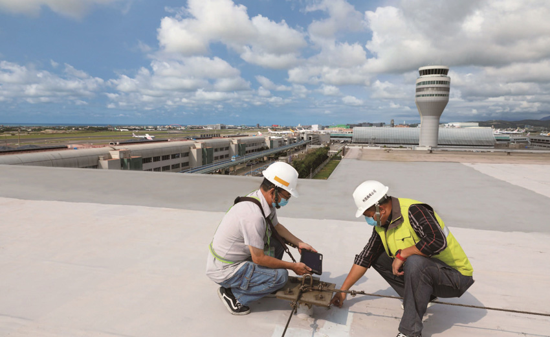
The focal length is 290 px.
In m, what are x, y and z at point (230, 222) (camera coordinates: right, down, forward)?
(-0.38, 0.46, 2.52)

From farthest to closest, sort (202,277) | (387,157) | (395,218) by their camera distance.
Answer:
(387,157) → (202,277) → (395,218)

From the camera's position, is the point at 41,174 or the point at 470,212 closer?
the point at 470,212

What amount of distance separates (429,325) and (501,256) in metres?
2.26

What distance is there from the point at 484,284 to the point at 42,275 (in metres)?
5.02

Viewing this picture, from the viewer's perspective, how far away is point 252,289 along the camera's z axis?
8.61 ft

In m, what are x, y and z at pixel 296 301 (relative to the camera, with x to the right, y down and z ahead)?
(0.18, 1.11, 2.48)

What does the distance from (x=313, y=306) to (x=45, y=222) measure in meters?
5.04

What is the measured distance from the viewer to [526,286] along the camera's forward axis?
10.6ft

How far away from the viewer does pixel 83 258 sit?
3.82 m

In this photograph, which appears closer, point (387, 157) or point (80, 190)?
point (80, 190)

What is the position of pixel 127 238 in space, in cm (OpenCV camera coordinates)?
(-228, 108, 454)

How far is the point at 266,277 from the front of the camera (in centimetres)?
258

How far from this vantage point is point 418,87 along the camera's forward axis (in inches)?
2756

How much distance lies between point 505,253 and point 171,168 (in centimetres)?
3533

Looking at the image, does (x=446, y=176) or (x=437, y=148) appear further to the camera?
(x=437, y=148)

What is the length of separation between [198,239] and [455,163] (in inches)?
543

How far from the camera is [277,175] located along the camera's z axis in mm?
2590

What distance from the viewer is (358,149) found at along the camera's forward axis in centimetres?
3334

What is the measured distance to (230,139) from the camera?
2125 inches

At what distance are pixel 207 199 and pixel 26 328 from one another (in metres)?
4.64

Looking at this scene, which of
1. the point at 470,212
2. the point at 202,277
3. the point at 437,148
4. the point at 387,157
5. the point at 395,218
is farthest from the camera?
the point at 437,148

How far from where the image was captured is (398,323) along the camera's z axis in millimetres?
2635
